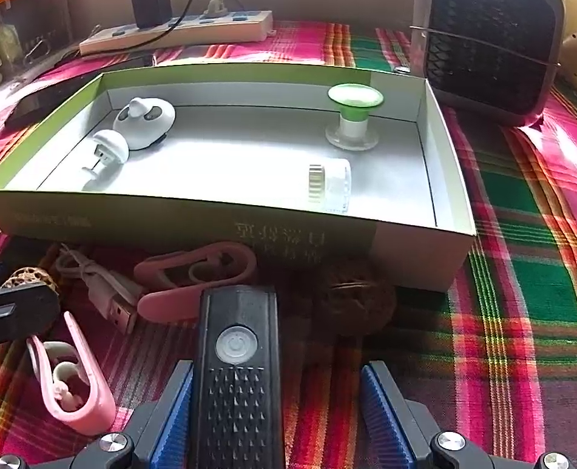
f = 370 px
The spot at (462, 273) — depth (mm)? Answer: It's 153mm away.
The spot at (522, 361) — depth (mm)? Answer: It's 122mm away.
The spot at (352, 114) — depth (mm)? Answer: It's 204mm away.
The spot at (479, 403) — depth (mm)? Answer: It's 112mm away.
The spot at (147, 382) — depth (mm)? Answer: It's 119mm away.
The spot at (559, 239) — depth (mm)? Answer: It's 170mm away.
